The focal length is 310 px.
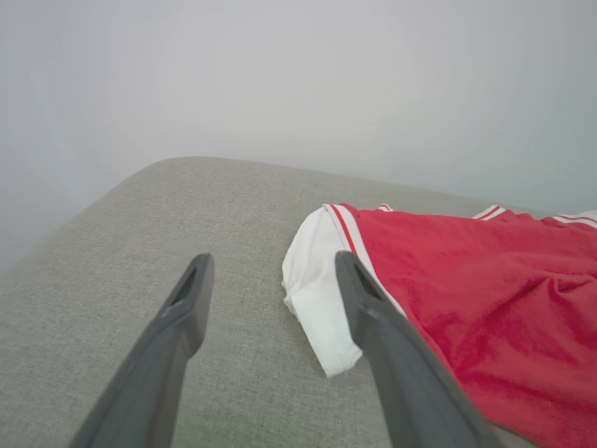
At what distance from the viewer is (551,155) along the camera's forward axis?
0.543 metres

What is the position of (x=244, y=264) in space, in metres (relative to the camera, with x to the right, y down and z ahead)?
(-0.048, 0.035, 0.263)

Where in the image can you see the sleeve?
(315, 292)

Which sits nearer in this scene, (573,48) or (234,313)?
(234,313)

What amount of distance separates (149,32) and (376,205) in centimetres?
49.0

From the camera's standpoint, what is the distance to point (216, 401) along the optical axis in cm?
18.2

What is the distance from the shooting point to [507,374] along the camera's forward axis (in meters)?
0.190

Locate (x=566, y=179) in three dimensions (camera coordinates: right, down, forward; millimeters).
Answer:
(480, -80, 563)

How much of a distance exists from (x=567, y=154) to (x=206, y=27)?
2.146 feet

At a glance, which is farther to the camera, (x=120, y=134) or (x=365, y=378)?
(x=120, y=134)

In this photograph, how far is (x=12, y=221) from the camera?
0.622 m

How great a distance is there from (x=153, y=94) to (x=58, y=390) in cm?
53.7

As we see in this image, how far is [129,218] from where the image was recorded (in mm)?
312

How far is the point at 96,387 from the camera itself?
18.2 cm

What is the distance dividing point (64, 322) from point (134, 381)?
0.702 ft

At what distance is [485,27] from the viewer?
0.452 m

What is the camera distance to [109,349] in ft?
0.659

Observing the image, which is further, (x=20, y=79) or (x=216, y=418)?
(x=20, y=79)
